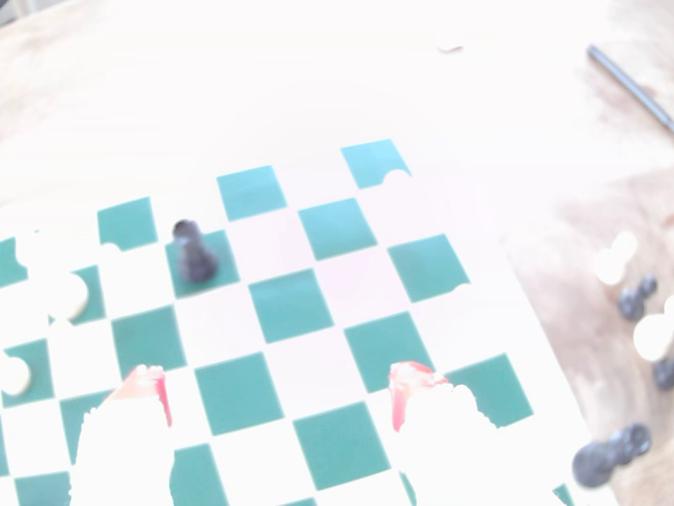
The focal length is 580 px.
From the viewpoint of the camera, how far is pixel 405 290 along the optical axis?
11.36 inches

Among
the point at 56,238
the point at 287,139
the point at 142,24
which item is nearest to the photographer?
the point at 56,238

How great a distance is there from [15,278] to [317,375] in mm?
181

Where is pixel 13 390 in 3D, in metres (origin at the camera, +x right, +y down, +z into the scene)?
(-0.163, 0.068, 0.241)

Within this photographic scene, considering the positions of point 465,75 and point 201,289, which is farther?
point 465,75

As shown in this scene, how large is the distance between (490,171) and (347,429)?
179 mm

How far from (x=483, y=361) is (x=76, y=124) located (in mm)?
297

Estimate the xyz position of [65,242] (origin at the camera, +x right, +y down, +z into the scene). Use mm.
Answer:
(-154, -7, 297)

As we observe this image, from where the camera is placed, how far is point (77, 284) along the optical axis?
27.0 cm

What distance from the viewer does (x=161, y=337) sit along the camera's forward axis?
269 mm

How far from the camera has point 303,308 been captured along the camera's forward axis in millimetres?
281

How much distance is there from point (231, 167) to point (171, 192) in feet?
0.13

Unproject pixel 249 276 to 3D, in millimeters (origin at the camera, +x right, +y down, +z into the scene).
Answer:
(-44, 12, 290)

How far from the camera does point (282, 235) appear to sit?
30.5 centimetres

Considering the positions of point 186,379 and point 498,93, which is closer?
point 186,379

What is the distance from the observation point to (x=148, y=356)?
262 mm

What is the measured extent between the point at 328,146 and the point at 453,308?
0.12 meters

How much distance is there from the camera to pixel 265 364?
0.26 metres

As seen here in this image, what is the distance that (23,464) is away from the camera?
22.4cm

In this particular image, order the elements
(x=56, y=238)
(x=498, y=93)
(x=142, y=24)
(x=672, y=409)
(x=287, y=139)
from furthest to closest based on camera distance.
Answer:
(x=142, y=24)
(x=498, y=93)
(x=287, y=139)
(x=56, y=238)
(x=672, y=409)

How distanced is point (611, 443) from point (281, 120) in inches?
10.47

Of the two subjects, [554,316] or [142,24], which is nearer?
[554,316]

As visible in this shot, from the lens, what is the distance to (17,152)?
13.28 inches
